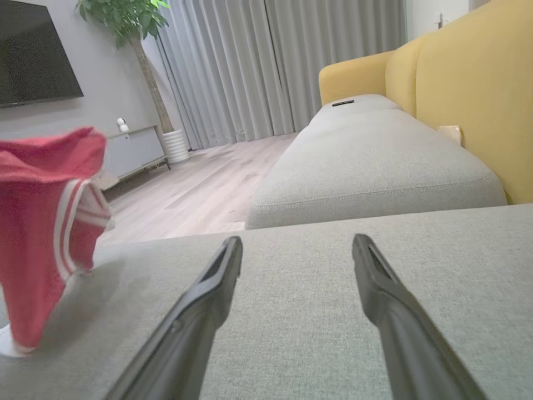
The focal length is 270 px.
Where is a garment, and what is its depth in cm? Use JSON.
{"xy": [20, 221], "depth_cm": 23.6}
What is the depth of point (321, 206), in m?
0.583
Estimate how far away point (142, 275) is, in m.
0.351
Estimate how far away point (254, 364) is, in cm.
19.6
